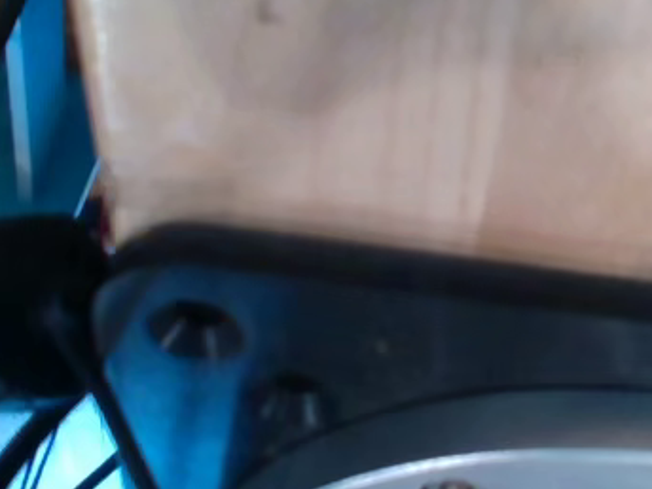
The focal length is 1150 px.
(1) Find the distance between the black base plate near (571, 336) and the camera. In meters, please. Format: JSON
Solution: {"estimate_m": 0.135}
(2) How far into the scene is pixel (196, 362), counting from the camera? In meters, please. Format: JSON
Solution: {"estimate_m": 0.149}
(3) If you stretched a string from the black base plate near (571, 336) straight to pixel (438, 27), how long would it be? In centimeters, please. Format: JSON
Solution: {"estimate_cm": 4.3}
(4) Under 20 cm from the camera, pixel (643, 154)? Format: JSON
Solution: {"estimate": true}
